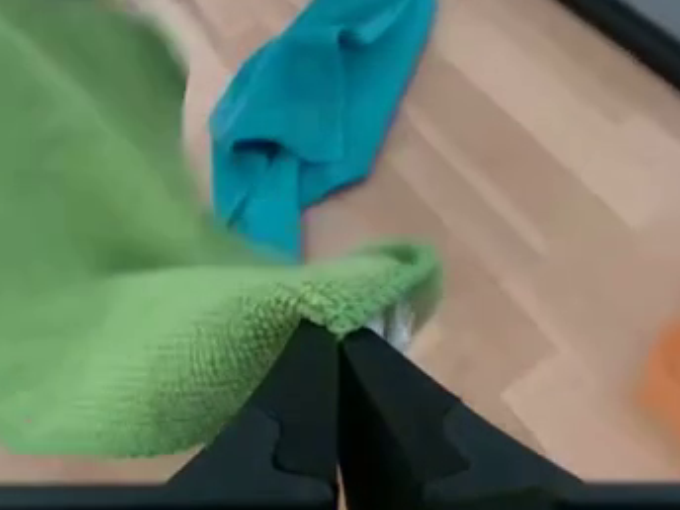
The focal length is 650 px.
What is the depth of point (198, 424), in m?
0.119
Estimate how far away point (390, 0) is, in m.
0.532
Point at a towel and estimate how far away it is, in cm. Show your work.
Location: (305, 111)
Edges: (260, 50), (393, 116)
Apparent size = √((393 − 260)² + (116 − 50)²) = 148 px
Real size ≈ 12.0 cm
Distance from the camera = focal length × real size ÷ apparent size = 650 × 12.0 ÷ 148 = 52.7 cm
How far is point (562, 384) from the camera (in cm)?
39.3
